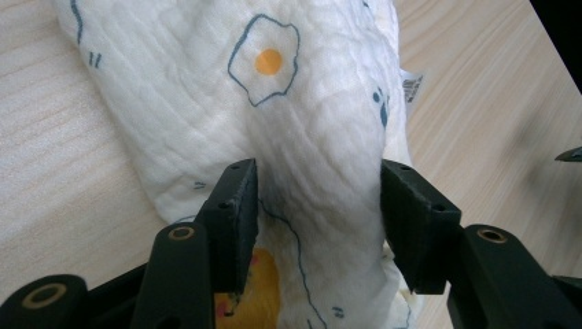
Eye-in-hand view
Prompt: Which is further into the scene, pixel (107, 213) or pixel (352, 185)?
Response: Pixel (107, 213) sits farther back.

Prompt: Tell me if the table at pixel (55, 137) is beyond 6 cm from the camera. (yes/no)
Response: Yes.

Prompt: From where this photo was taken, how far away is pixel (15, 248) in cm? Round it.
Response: 9 cm from the camera.

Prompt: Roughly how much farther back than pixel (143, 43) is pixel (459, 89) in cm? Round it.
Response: The gap is 11 cm.

